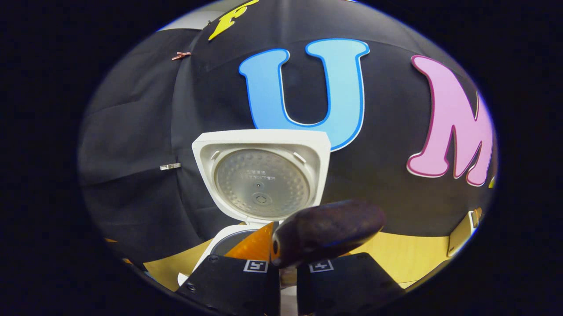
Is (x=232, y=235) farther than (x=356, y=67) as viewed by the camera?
Yes

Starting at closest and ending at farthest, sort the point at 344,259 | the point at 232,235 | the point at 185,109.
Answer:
the point at 344,259 < the point at 232,235 < the point at 185,109

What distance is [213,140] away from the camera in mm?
195

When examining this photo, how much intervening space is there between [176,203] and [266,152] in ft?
2.90

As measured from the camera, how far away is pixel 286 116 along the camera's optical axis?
12.03 inches

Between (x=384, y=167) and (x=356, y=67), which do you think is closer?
(x=356, y=67)

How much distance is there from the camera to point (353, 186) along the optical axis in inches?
12.44

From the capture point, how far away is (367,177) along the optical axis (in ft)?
0.93

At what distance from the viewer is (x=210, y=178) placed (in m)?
0.24

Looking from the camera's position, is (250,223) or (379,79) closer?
(379,79)

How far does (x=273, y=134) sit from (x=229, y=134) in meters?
0.07

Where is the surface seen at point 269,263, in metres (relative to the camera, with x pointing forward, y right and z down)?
(0.066, -0.008, 0.071)

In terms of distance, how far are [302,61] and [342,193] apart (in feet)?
1.21

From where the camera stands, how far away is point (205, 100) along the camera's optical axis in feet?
1.22

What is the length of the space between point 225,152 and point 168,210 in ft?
2.74

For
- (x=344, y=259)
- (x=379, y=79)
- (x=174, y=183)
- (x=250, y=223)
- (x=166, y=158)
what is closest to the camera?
(x=344, y=259)

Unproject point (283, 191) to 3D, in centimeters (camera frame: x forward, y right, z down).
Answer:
(23.5, 0.1, 5.6)

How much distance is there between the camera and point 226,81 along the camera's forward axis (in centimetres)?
30.1

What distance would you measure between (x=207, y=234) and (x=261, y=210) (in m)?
0.72

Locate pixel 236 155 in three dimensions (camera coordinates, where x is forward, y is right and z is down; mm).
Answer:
(210, -71, -13)

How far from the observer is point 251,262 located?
0.210 ft

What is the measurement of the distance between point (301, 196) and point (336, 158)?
13.6 cm

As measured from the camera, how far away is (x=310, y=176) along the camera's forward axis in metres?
0.21
